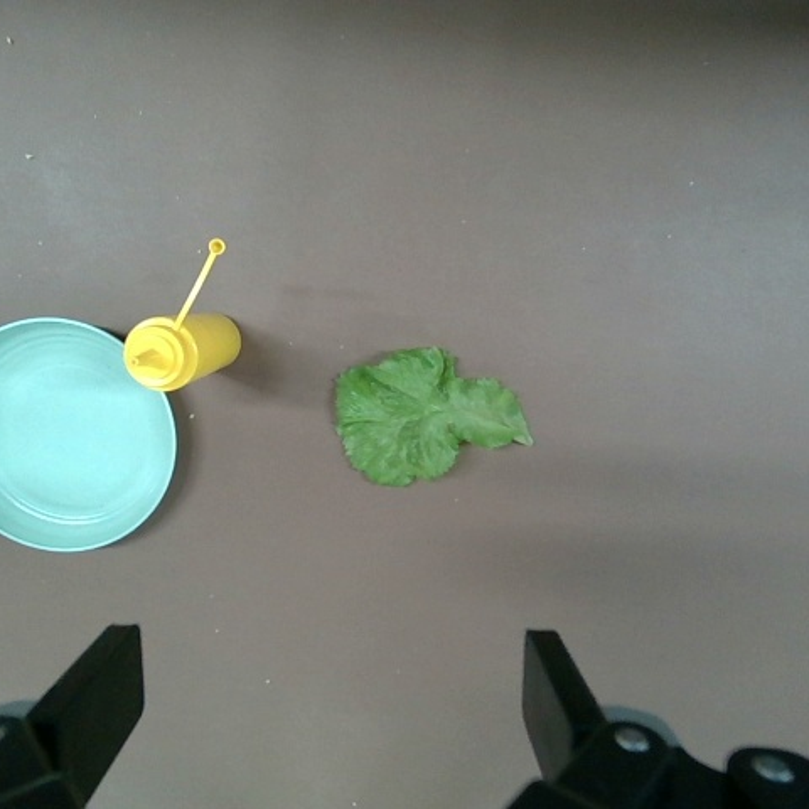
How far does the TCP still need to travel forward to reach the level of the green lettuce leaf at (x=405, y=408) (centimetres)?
39.1
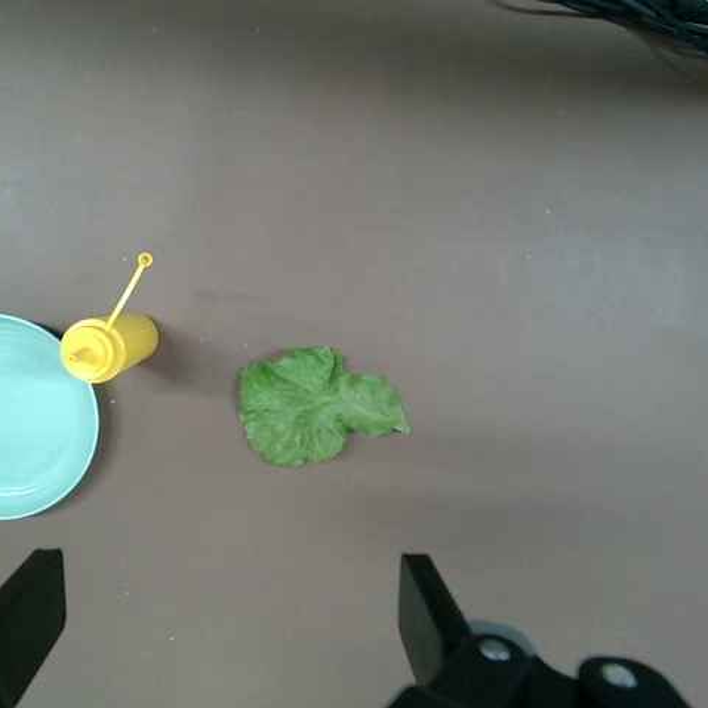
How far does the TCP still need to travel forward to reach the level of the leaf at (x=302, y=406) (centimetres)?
39.4
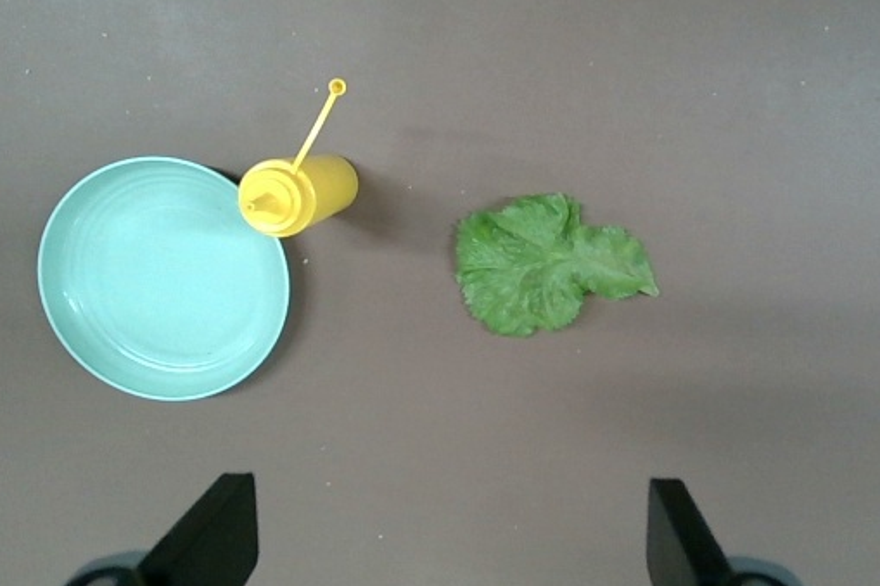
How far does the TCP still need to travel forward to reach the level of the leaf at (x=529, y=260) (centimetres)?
38.7
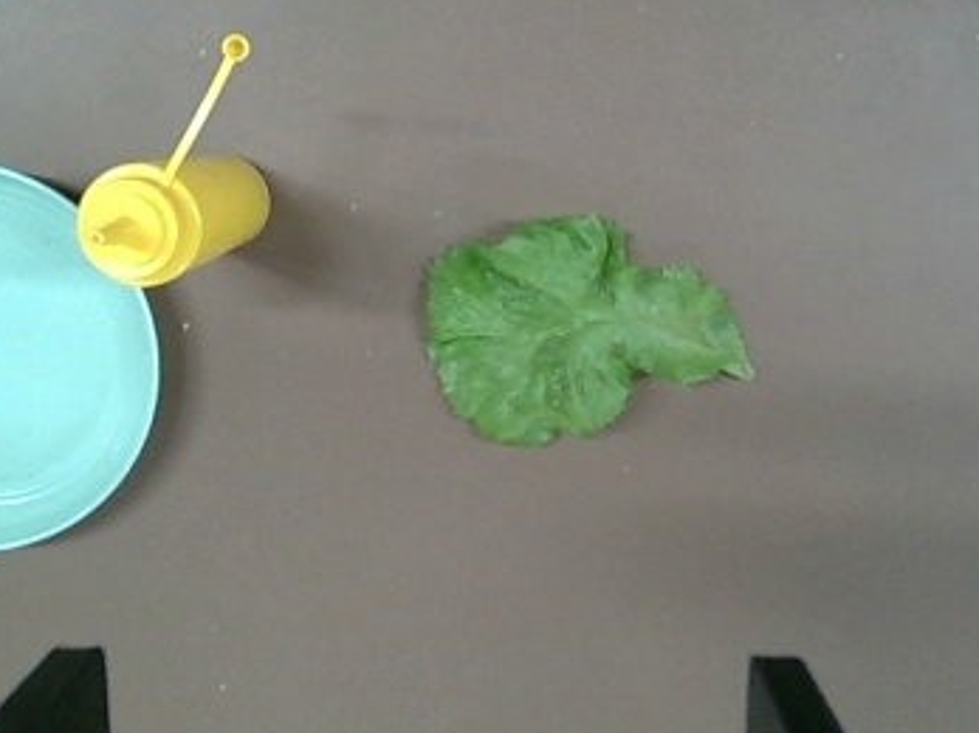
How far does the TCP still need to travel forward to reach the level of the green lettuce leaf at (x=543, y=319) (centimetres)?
39.4
